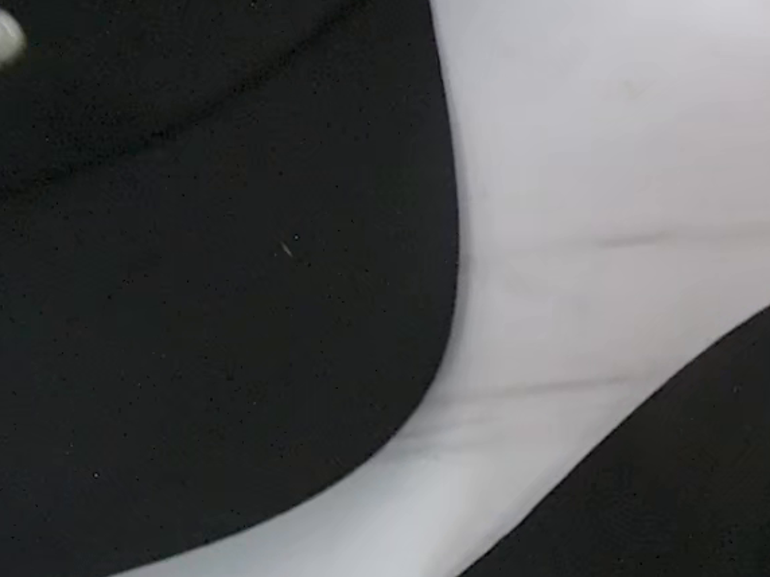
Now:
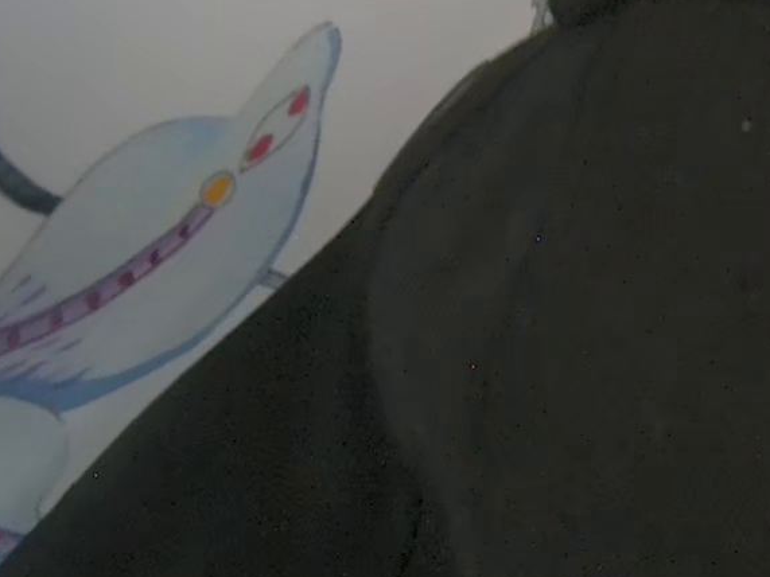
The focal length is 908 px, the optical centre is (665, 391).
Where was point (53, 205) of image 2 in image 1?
out of view
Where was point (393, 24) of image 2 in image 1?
out of view
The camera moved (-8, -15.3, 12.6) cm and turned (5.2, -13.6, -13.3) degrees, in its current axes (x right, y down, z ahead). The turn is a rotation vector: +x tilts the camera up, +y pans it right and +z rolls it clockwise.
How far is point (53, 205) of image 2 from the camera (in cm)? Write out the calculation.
In image 1: out of view, so can't triangulate
Depth ~ 14.9 cm
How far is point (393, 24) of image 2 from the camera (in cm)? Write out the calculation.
In image 1: out of view, so can't triangulate
Depth ~ 19.2 cm
